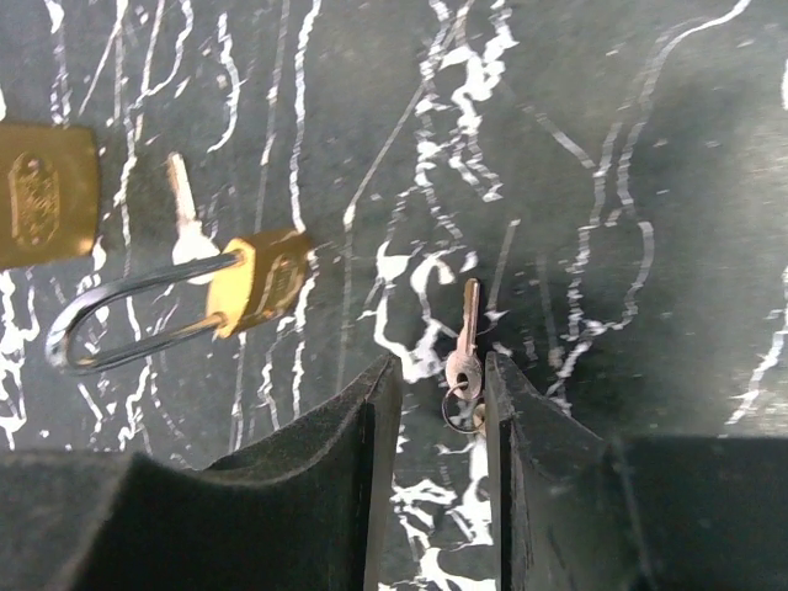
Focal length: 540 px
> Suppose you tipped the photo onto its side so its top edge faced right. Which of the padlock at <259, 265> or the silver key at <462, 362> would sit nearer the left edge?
The silver key.
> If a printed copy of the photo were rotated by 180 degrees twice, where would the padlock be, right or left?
Left.
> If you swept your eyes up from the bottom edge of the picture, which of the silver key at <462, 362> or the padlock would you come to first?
The silver key.
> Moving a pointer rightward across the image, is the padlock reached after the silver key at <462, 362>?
No.
